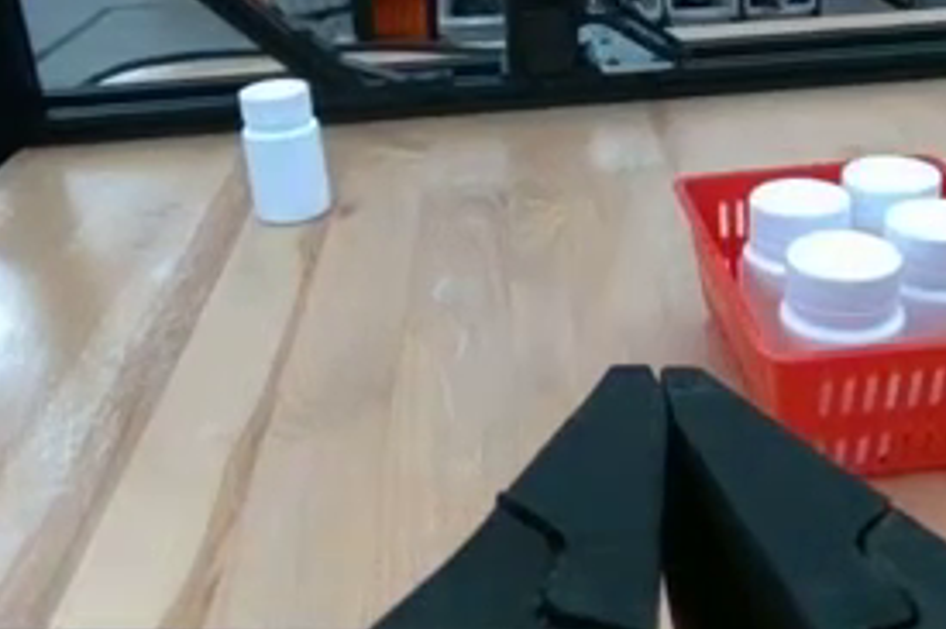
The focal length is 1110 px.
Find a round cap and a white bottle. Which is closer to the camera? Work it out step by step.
Round cap: pixel (937, 228), depth ≈ 36.6 cm
White bottle: pixel (287, 177), depth ≈ 58.8 cm
Depths: 36.6 < 58.8
Closer: round cap
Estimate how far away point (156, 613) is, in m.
0.334
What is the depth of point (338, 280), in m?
0.534
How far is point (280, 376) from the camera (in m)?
0.453
